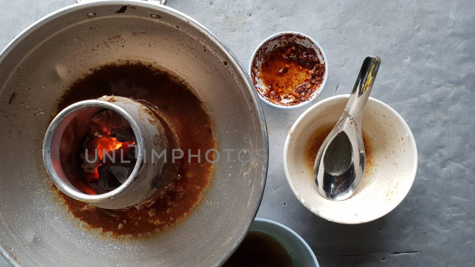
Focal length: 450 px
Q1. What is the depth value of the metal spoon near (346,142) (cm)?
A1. Roughly 39.9 centimetres

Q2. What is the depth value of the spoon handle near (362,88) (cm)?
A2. Roughly 37.5 centimetres

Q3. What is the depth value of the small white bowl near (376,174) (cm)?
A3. Roughly 41.9 centimetres

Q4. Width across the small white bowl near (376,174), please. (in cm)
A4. Roughly 11.6 centimetres

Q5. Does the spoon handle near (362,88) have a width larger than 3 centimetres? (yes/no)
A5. No

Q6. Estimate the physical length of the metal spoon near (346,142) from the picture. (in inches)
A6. Roughly 5.3 inches

